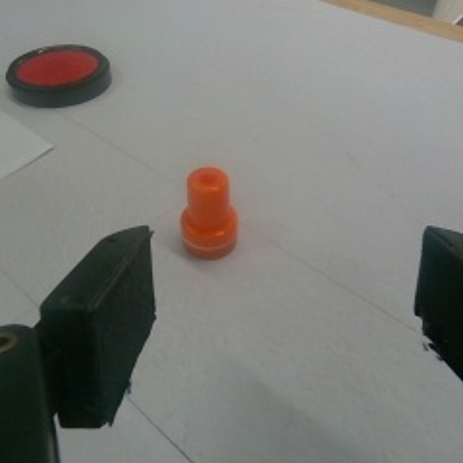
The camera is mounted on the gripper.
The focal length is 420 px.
The physical width of the orange cap seen at (211, 217) comes out to 2.3 centimeters.
Physically, the orange cap seen at (211, 217) is about 4.0 centimeters in length.
The z-distance from the camera to the orange cap seen at (211, 217) is 17.9 centimeters.
